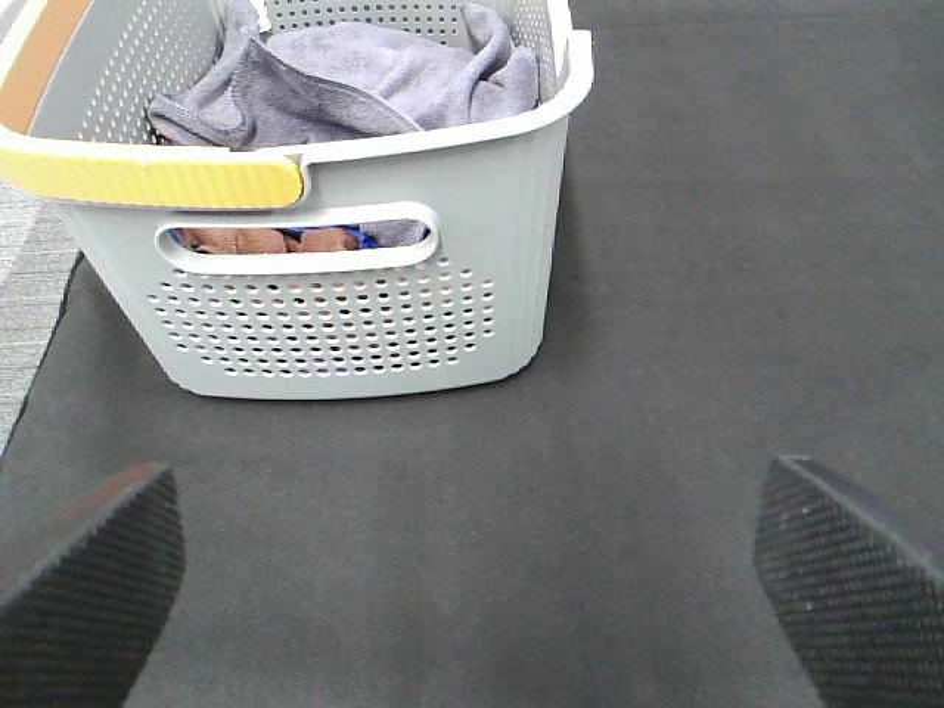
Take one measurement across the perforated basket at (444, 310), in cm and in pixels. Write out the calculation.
Actual size ≈ 20.9 cm
Opposite edges: (55, 199), (556, 199)
Apparent size = 556 - 55 = 501 px
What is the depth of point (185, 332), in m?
0.376
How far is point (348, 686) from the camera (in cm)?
33.3
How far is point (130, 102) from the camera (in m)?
0.443
